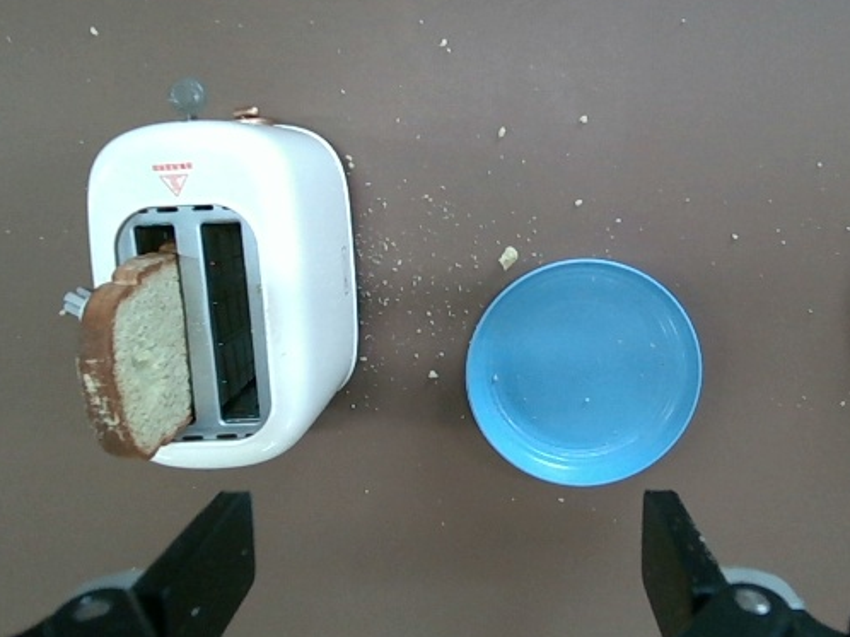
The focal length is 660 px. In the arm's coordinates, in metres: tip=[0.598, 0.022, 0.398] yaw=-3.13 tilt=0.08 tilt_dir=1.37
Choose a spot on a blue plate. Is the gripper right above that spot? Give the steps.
Blue plate: pixel (582, 371)
Where the gripper would land: (487, 250)
Offset right in the image ≈ 0.081 m
Offset up in the image ≈ -0.106 m
Image right, in the arm's axes = (cos(yaw), sin(yaw)) = (cos(-3.13), sin(-3.13)) = (-1.000, -0.012)
Image up, in the arm's axes = (-sin(yaw), cos(yaw)) = (0.012, -1.000)
Move = offset right × image right + offset up × image up = 0.081 × (-1.000, -0.012) + (-0.106) × (0.012, -1.000) = (-0.082, 0.105) m
Target = tip + move = (0.598, 0.022) + (-0.082, 0.105) = (0.516, 0.127) m
Distance to move = √((-0.082)² + 0.105²) = 0.133 m
Lined up (within 0.02 m)? 0.133 ≥ 0.02, so no
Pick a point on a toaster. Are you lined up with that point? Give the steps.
Toaster: pixel (222, 292)
Where the gripper would land: (487, 250)
Offset right in the image ≈ -0.170 m
Offset up in the image ≈ -0.002 m
Image right, in the arm's axes = (cos(yaw), sin(yaw)) = (cos(-3.13), sin(-3.13)) = (-1.000, -0.012)
Image up, in the arm's axes = (-sin(yaw), cos(yaw)) = (0.012, -1.000)
Move = offset right × image right + offset up × image up = -0.170 × (-1.000, -0.012) + (-0.002) × (0.012, -1.000) = (0.170, 0.004) m
Target = tip + move = (0.598, 0.022) + (0.170, 0.004) = (0.768, 0.026) m
Distance to move = √(0.170² + 0.004²) = 0.170 m
Lined up (within 0.02 m)? 0.170 ≥ 0.02, so no
